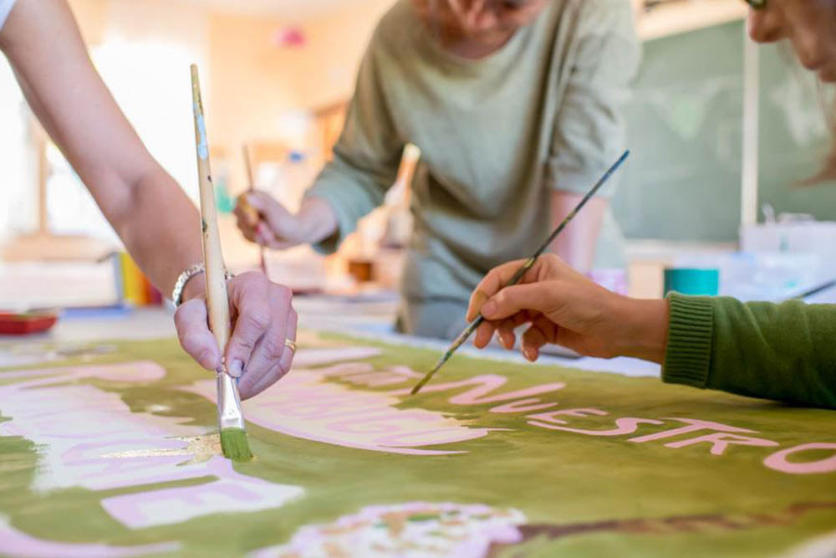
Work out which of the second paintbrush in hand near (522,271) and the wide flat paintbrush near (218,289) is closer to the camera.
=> The wide flat paintbrush
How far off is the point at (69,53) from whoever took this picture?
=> About 93.8cm
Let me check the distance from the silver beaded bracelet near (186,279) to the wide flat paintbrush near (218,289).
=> About 9.3cm
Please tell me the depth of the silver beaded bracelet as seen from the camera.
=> About 86.8cm
